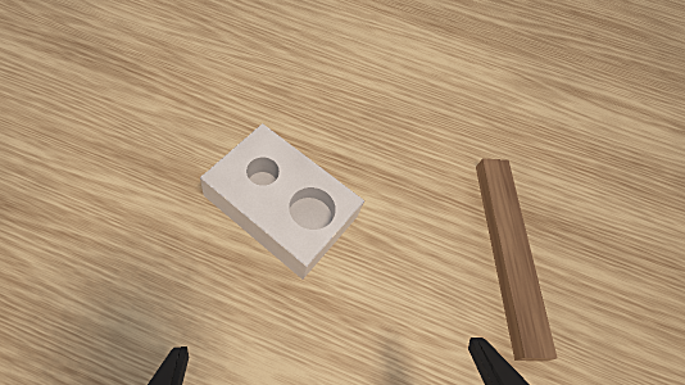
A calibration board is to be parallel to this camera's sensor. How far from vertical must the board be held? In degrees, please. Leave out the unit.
60
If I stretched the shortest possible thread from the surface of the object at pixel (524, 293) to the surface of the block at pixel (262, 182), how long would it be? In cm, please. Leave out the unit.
7
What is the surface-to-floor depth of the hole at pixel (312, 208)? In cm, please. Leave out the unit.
1
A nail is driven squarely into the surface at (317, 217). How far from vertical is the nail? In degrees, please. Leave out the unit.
0
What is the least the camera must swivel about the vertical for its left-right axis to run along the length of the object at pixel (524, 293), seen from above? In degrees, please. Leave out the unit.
88
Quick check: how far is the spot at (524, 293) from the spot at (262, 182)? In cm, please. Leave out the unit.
14
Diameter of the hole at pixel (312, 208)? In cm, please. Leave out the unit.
2
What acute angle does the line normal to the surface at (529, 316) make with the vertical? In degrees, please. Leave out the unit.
0
